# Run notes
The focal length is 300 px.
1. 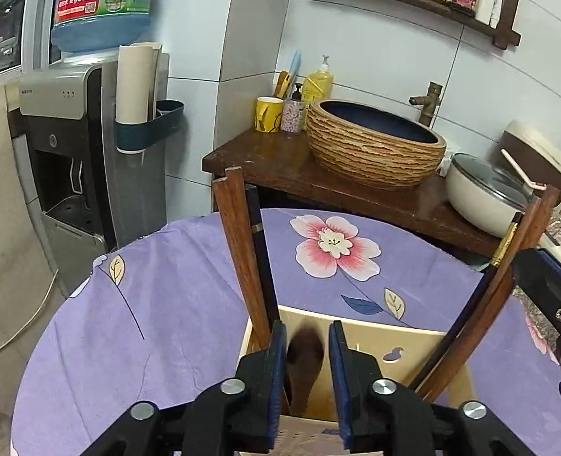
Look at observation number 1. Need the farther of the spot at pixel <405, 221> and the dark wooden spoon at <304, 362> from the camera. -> the spot at pixel <405, 221>
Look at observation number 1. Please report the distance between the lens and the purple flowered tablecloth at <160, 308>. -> 33.2 cm
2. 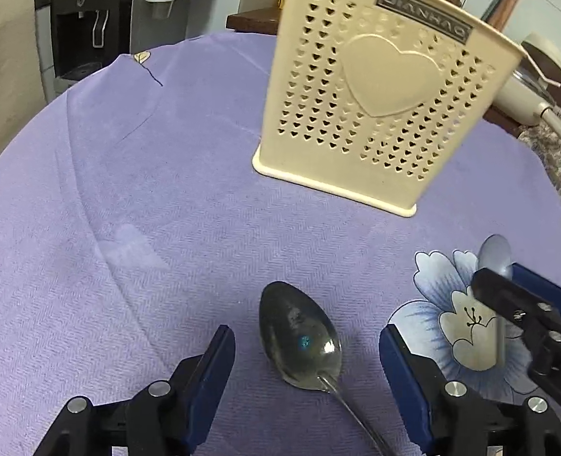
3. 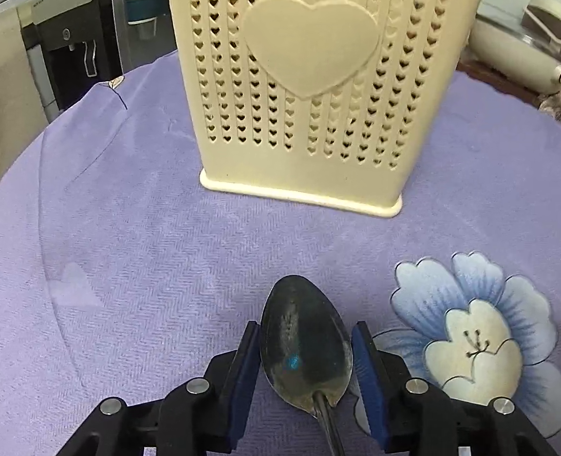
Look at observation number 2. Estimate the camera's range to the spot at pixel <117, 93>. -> 26.5 cm
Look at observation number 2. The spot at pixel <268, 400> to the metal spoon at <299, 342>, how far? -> 3.2 cm
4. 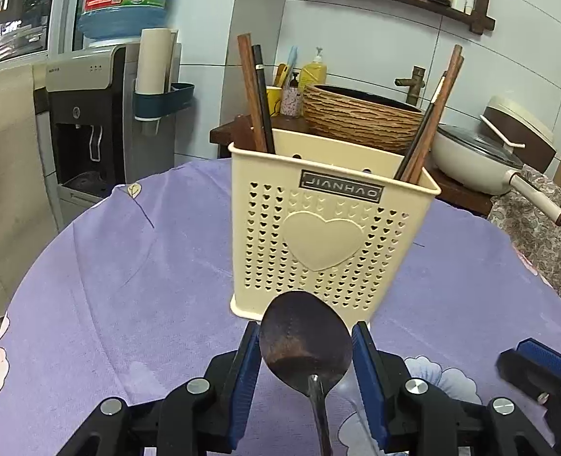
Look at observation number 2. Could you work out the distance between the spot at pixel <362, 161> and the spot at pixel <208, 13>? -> 80.0 cm
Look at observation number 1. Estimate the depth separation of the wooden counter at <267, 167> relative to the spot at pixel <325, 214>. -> 16.2 cm
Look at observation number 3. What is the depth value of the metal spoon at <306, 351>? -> 10.2 cm
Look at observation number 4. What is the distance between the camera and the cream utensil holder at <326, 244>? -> 20.9 cm
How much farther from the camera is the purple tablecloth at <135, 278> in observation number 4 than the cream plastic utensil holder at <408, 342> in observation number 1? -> 10.7 cm
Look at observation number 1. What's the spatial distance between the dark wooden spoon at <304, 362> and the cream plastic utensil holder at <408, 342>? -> 7.3 cm
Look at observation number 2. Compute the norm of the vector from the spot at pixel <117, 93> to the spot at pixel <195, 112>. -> 10.5 cm
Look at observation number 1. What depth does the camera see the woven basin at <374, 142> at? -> 60.7 cm
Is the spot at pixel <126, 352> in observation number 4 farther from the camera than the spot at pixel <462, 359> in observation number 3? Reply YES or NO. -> YES
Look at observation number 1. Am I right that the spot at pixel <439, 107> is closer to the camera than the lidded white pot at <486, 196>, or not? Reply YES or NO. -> NO
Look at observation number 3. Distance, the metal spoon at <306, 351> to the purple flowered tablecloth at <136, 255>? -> 11.1 cm
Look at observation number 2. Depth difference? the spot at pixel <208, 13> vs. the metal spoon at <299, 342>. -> 55.8 cm
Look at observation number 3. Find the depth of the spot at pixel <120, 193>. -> 19.1 cm
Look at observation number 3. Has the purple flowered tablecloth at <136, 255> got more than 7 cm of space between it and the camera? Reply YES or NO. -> YES
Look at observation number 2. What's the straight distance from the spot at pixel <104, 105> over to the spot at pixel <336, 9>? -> 24.0 cm
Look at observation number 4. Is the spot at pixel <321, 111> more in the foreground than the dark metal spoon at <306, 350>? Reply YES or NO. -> NO
